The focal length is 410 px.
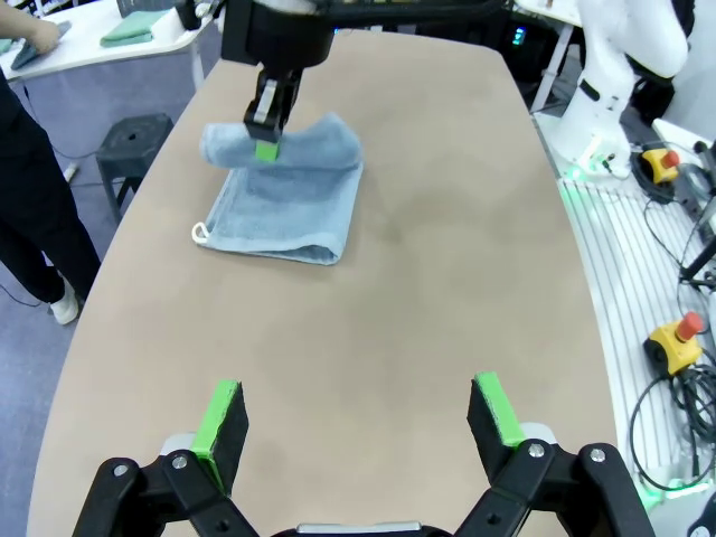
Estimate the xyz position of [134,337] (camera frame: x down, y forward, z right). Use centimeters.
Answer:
(6.5, 38.0, -23.3)

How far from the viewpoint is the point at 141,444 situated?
32.0 cm

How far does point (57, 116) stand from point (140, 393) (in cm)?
273.1

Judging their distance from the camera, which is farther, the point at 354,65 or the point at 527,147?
the point at 354,65

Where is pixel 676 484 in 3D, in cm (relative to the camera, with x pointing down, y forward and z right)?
(30.8, 40.1, 47.0)

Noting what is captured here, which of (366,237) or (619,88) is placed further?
(619,88)

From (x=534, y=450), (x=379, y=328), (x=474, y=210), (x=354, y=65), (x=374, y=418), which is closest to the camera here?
(x=534, y=450)

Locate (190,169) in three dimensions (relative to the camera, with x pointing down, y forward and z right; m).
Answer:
(-0.148, 0.522, -0.231)

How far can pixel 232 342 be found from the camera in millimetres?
387

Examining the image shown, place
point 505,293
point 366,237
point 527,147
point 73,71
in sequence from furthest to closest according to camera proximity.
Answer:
point 73,71, point 527,147, point 366,237, point 505,293

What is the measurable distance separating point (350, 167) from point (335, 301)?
0.19 metres

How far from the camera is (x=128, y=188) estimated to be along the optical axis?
1.55 m

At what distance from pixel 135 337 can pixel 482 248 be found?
1.330 ft

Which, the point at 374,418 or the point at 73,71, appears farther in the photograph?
the point at 73,71

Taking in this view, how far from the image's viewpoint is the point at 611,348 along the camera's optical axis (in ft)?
1.83

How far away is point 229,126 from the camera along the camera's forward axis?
41.0 cm

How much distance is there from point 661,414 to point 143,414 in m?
0.72

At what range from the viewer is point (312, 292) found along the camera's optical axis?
16.74 inches

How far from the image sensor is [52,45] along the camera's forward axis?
0.80 m

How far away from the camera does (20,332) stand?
1.25 meters

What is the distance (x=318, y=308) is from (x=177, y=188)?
0.27m

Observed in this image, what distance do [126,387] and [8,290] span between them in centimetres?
167.9

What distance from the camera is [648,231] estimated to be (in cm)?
71.7
